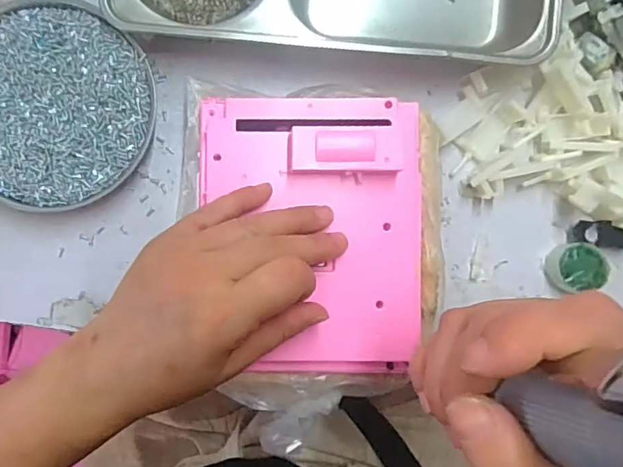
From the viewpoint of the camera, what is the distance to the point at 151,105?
1.071ft

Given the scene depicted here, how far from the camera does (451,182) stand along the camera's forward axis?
0.370 meters

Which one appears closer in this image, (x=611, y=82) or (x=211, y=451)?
(x=611, y=82)

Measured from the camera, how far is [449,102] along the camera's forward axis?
1.213 feet

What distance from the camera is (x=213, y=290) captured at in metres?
0.234

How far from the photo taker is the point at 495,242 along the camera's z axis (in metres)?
0.373

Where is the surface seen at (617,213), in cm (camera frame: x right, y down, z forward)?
(19.0, -1.3, 36.1)

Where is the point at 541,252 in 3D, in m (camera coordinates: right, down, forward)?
(0.153, 0.013, 0.379)

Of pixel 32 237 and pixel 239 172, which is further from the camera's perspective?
pixel 32 237

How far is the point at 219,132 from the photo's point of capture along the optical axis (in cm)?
29.4

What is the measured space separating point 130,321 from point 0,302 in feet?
0.500

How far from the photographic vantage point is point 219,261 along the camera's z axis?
0.803 feet

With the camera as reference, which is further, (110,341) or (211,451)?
(211,451)

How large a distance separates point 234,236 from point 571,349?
15.1 centimetres

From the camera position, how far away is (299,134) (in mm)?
285

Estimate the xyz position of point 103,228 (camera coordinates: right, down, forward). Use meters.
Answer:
(-0.143, -0.004, 0.339)

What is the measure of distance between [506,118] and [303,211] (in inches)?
6.78

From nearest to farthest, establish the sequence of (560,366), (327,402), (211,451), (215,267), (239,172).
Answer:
(560,366), (215,267), (239,172), (327,402), (211,451)

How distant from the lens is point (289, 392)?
0.319 metres

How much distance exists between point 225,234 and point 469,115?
20.2 centimetres

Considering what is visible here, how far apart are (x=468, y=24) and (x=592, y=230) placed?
163 millimetres

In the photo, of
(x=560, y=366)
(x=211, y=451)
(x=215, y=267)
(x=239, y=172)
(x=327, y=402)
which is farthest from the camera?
(x=211, y=451)

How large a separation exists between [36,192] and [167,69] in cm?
12.2
